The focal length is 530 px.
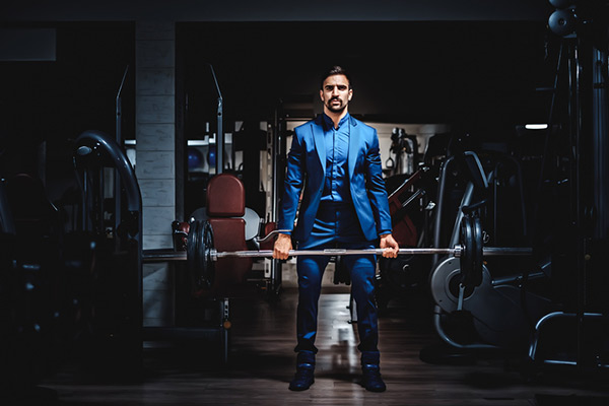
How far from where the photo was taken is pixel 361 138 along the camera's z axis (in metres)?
2.90

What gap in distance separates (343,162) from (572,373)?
1.64 m

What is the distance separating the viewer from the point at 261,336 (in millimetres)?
4012

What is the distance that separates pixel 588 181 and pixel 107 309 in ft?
7.93

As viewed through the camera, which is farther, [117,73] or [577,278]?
[117,73]

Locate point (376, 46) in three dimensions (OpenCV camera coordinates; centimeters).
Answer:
(82, -180, 604)

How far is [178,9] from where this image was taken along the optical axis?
152 inches

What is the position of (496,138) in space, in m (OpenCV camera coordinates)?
(2.70, -0.91, 7.39)

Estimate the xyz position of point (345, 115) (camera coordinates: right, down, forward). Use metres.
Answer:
(0.23, -0.49, 2.94)

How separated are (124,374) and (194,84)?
3309 mm

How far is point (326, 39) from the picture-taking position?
5629mm

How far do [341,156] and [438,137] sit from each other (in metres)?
3.92

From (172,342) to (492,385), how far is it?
81.6 inches

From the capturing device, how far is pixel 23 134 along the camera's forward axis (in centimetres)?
755

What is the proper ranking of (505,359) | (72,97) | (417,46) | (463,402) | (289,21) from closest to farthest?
(463,402), (505,359), (289,21), (417,46), (72,97)

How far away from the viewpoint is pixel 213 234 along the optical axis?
126 inches

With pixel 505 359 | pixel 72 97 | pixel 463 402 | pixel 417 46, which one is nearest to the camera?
pixel 463 402

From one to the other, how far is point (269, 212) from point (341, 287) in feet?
5.00

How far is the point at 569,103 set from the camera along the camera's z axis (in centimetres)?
276

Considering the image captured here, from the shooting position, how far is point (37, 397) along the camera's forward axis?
2.56m

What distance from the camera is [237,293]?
325cm

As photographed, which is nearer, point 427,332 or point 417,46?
point 427,332

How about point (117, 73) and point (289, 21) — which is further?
point (117, 73)
